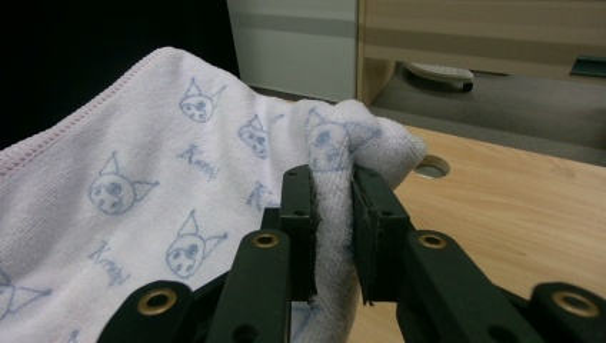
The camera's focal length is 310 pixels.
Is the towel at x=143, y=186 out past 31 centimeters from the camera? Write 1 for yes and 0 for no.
0
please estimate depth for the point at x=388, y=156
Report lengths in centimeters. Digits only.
10.4
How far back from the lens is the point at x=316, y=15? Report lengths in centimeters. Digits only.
137.4
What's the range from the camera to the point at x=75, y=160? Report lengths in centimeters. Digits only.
13.7
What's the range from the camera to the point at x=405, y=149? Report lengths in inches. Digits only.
4.1
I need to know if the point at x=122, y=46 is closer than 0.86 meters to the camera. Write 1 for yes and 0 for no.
0
